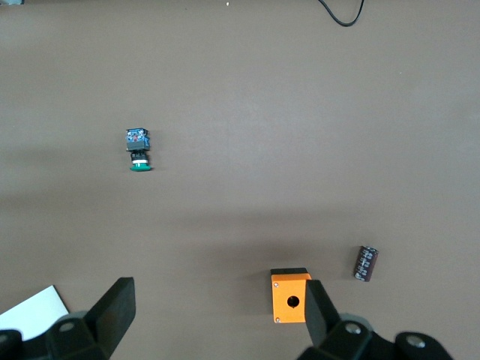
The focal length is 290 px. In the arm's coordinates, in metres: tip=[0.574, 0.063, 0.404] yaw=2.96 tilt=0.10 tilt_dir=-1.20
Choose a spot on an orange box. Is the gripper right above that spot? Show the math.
Orange box: pixel (289, 281)
Spot straight below the gripper: (246, 205)
Gap right in the picture ≈ 0.077 m
Gap up in the picture ≈ -0.135 m
Picture right, in the arm's axes = (cos(yaw), sin(yaw)) = (cos(2.96), sin(2.96)) = (-0.984, 0.181)
Picture up, in the arm's axes = (-sin(yaw), cos(yaw)) = (-0.181, -0.984)
Move = gap right × picture right + gap up × picture up = 0.077 × (-0.984, 0.181) + (-0.135) × (-0.181, -0.984) = (-0.051, 0.147) m
New position = tip + move = (0.574, 0.063) + (-0.051, 0.147) = (0.523, 0.210) m
Length of the move = √((-0.051)² + 0.147²) = 0.156 m
Lined up (within 0.02 m)? 0.156 ≥ 0.02, so no
